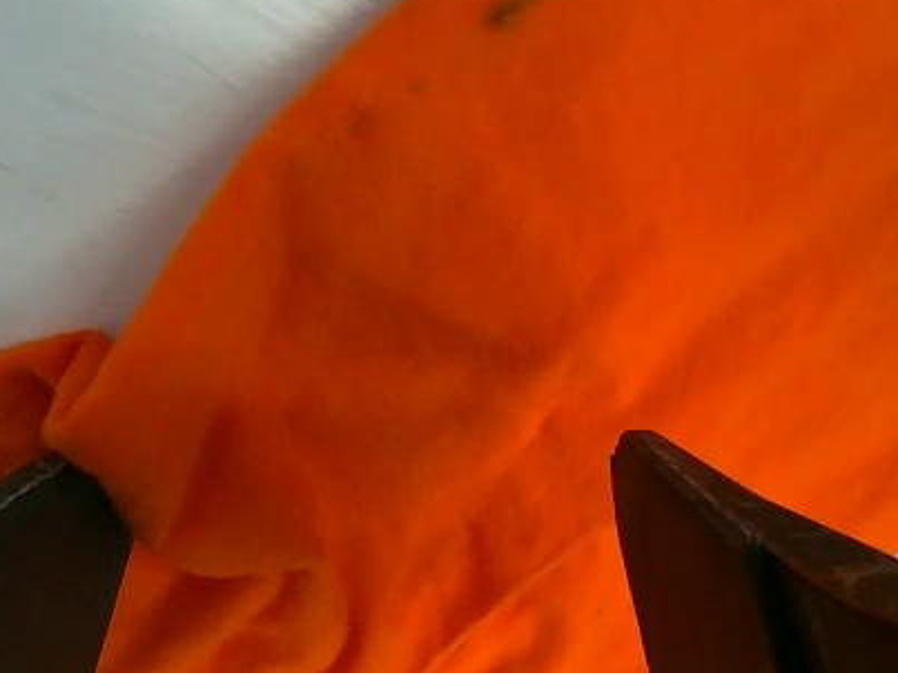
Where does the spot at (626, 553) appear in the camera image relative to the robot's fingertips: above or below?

below

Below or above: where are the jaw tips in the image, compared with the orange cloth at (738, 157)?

below

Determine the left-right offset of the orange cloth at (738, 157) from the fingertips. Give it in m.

0.068 metres to the right

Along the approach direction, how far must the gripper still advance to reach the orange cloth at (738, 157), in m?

0.051 metres

